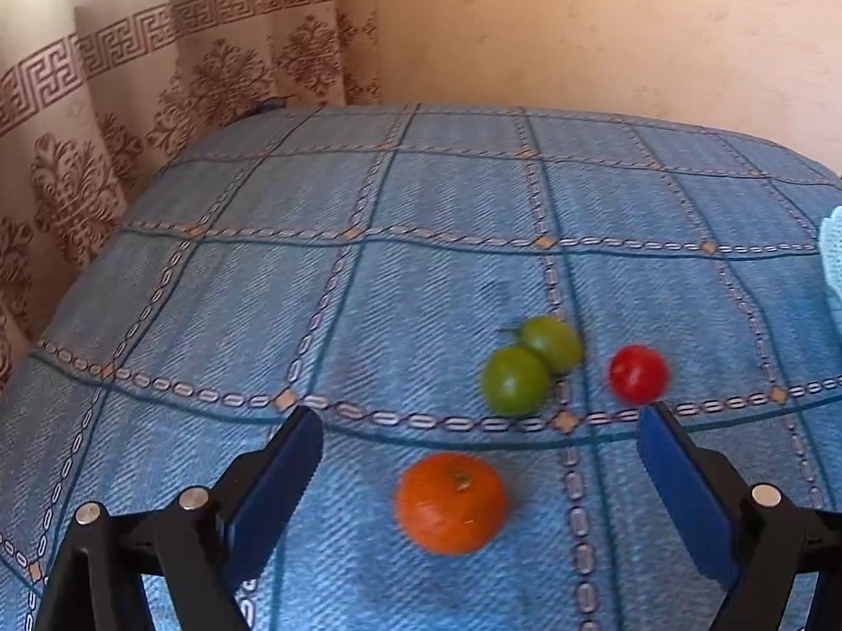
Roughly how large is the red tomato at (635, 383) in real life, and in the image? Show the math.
Physical size ≈ 2.8 cm
Edge pixels: (628, 405), (648, 346)
Size in pixels = sqrt((648 - 628)^2 + (405 - 346)^2) = 62 px
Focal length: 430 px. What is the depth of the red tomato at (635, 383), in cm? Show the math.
Distance = focal length * physical size / size in pixels = 430 * 2.8 / 62 = 19.4 cm
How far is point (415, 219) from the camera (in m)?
0.285
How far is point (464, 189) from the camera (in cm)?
31.9
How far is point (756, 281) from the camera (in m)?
0.256
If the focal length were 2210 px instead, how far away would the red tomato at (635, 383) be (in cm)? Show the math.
Distance = focal length * physical size / size in pixels = 2210 * 2.8 / 62 = 99.8 cm
